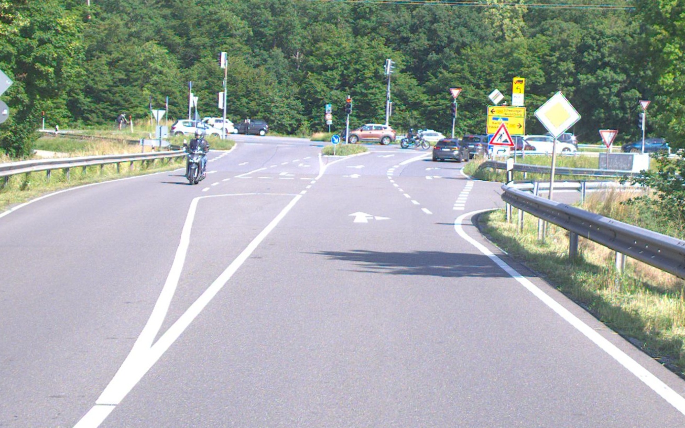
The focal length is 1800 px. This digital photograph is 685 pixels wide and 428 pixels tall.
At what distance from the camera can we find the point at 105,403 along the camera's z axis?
10460mm

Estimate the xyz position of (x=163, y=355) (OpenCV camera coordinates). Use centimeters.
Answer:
(-126, 99, 1269)

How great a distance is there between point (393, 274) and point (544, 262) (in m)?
3.32

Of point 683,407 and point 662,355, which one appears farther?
point 662,355

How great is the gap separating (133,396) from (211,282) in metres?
8.29

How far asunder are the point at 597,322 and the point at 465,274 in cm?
524

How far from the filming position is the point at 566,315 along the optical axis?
1602 centimetres

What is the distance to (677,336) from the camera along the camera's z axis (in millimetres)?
14053

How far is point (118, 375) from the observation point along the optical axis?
11659 millimetres

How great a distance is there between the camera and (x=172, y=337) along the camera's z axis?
1399cm

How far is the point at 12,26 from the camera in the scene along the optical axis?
40818 millimetres

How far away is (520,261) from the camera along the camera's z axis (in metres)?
22.9

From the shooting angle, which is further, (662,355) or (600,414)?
(662,355)

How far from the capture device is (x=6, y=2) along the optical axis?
40.0 metres

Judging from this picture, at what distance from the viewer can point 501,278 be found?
19.9 meters

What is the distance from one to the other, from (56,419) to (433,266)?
12355 millimetres

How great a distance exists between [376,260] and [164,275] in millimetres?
3860

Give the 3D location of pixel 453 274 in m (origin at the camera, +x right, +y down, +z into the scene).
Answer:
(1.27, 0.68, 20.54)

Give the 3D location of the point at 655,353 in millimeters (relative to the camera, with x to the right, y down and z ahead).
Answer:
(2286, 1018, 13090)

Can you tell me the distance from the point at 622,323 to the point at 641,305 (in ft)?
5.93
